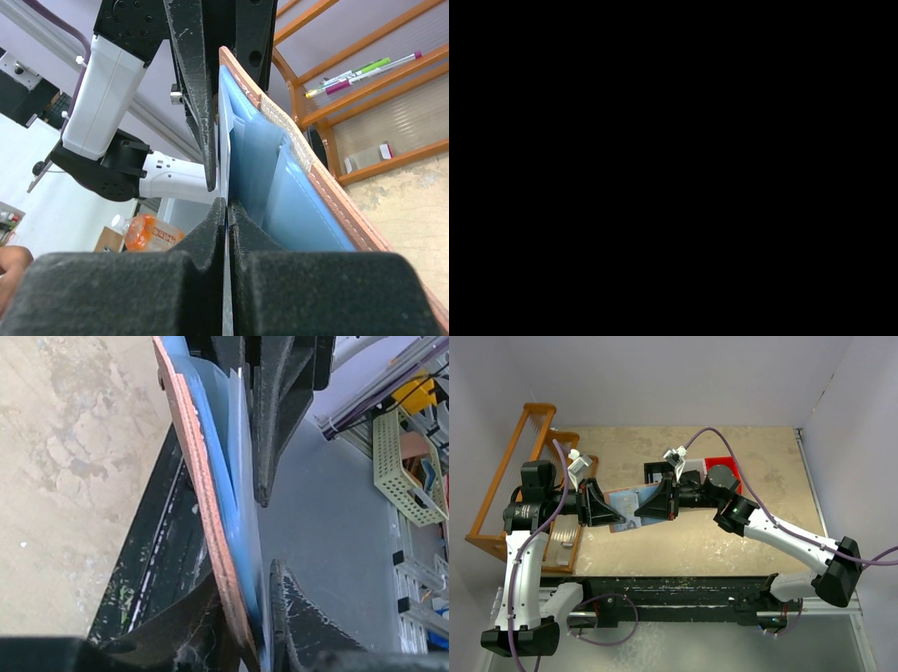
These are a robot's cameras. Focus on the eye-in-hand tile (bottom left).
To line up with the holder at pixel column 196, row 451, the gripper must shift left.
